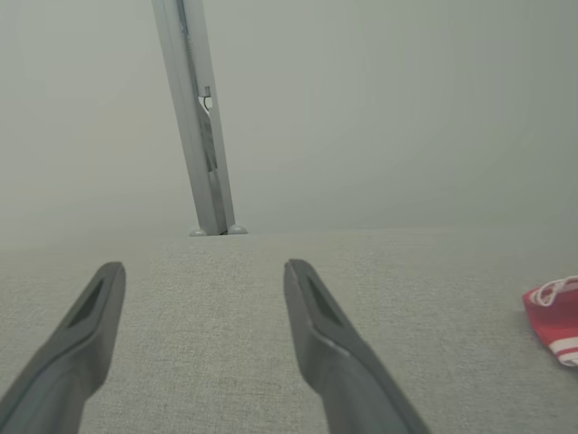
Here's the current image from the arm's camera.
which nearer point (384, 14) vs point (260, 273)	point (260, 273)
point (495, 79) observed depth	25.1 inches
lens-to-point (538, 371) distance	10.2 inches
